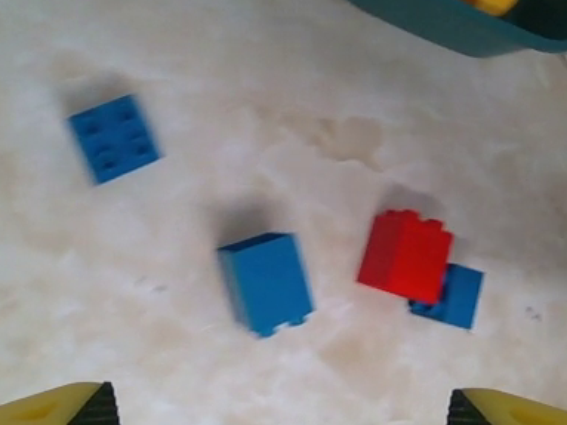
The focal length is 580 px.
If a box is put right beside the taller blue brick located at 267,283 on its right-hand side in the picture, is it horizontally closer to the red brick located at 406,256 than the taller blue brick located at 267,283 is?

yes

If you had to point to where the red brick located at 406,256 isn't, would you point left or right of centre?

left

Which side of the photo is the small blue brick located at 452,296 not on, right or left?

left

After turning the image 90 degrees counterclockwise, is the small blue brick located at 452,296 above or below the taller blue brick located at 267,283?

above

